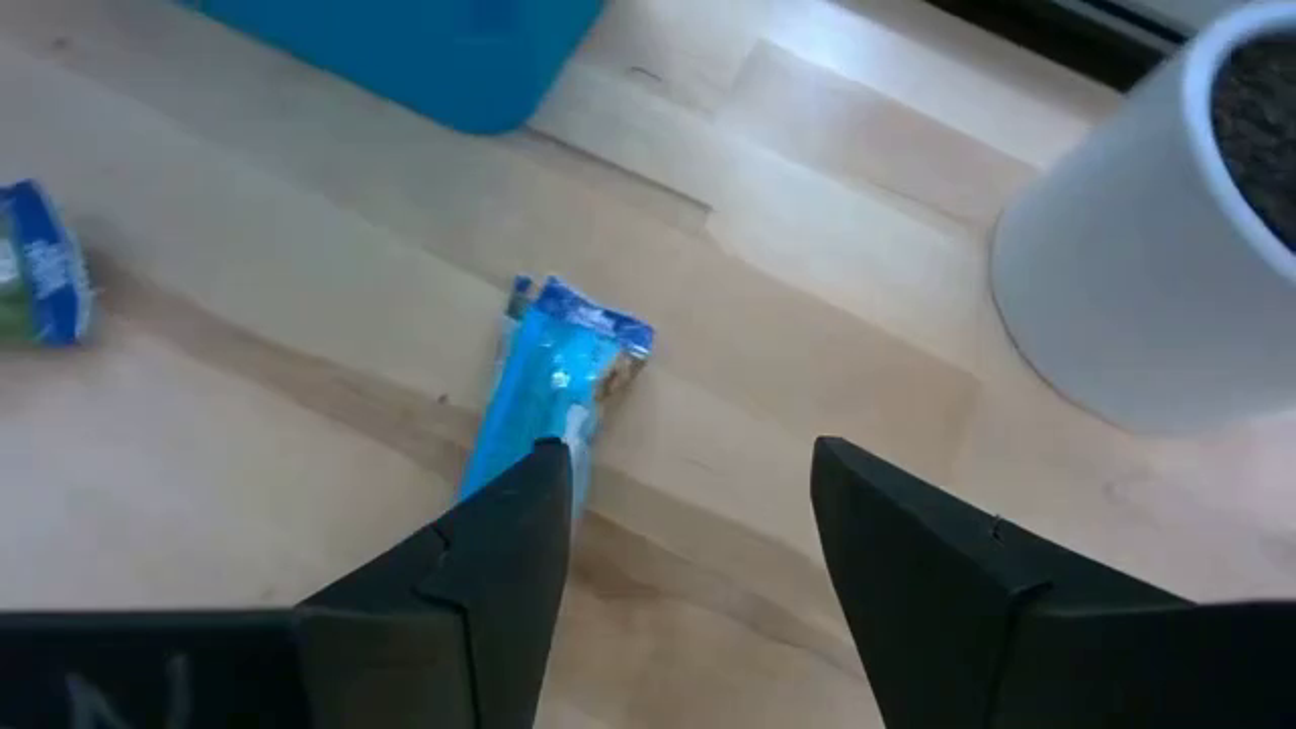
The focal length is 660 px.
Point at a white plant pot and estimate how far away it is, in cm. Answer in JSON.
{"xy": [1175, 244], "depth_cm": 15.1}
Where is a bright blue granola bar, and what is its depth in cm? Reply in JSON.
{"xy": [551, 369], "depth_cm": 16.6}
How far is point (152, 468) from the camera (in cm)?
16.6
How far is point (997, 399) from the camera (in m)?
0.199
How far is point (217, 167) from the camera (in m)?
0.196
